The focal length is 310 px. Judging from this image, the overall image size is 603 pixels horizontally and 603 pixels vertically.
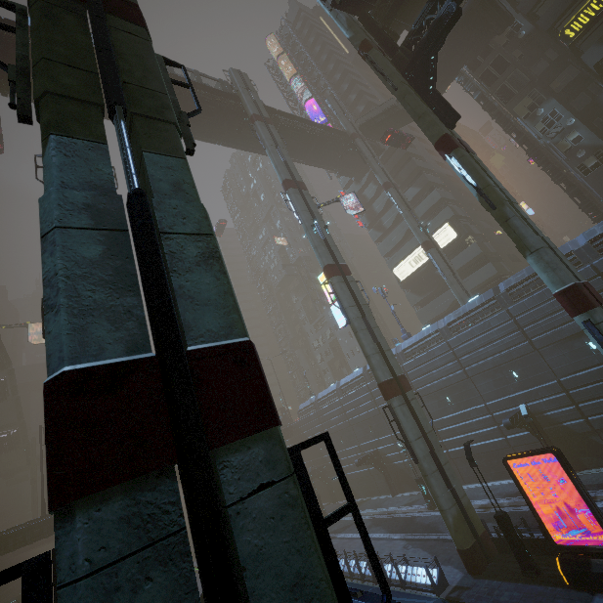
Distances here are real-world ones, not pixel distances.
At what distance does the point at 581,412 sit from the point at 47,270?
30.3 metres

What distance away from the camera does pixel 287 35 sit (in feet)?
208

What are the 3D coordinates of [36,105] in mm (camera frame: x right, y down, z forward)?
(-4066, -3017, 4738)

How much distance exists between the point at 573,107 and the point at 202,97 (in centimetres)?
3626

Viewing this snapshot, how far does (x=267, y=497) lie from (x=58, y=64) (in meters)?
7.13

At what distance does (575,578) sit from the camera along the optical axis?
12517 millimetres

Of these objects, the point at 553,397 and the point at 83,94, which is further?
the point at 553,397

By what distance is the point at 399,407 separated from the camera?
746 inches

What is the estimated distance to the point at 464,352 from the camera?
1109 inches

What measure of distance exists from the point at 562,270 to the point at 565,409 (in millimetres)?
16336

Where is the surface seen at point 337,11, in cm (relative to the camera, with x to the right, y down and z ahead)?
(238, -1912, 2033)

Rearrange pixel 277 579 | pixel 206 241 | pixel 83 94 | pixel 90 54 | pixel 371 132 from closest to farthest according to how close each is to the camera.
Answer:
pixel 277 579
pixel 206 241
pixel 83 94
pixel 90 54
pixel 371 132

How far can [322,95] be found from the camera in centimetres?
5790

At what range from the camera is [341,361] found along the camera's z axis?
6435 centimetres

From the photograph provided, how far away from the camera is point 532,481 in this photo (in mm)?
24053

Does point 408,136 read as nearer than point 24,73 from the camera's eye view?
No

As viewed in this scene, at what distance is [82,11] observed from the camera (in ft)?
20.3

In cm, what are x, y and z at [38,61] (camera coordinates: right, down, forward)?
(-426, -390, 499)

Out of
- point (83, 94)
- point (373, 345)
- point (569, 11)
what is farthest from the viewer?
point (569, 11)

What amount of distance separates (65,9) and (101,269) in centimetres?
622

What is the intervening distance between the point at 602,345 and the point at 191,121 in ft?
120

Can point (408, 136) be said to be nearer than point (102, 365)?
No

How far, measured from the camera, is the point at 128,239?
3.97 metres
